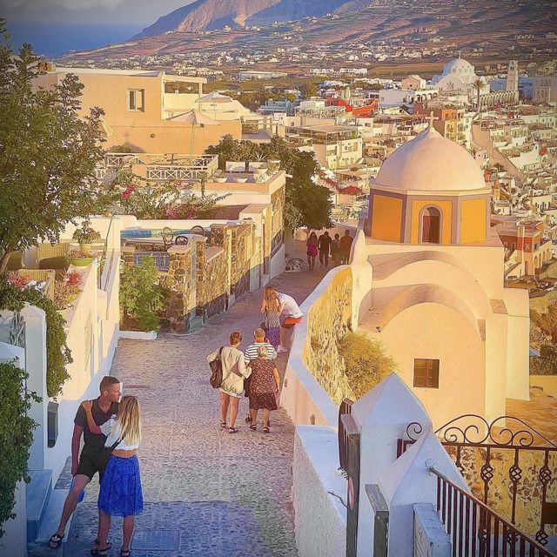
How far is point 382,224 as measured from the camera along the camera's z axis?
82.1 ft

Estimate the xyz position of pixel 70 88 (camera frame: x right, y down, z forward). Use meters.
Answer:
(-1.77, -1.62, 9.84)

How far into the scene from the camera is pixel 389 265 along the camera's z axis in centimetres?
2403

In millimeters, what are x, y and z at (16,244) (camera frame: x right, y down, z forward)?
(-1879, -246, 8258)

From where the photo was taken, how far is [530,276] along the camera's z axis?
213 feet

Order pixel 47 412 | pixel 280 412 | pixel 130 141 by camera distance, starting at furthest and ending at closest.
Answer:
pixel 130 141
pixel 280 412
pixel 47 412

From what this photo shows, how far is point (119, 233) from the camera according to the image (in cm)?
1516

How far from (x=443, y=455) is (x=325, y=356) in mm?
11823

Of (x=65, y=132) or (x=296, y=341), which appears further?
(x=296, y=341)

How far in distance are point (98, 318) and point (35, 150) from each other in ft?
9.18

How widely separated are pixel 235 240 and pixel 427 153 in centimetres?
801

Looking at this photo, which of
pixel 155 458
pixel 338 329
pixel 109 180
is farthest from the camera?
pixel 109 180

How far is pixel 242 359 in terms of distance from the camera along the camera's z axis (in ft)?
31.9

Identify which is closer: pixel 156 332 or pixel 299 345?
pixel 299 345

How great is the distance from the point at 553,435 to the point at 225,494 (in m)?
20.1

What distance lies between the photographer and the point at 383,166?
84.1ft

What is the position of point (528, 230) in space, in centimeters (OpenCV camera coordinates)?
(1443, -278, 6650)

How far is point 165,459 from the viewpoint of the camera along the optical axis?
9039mm

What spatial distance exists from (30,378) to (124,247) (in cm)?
793

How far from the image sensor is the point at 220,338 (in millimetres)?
14289

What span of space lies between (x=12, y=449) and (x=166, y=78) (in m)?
48.5

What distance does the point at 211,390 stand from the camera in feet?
37.3

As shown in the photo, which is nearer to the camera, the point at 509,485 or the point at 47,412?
the point at 47,412
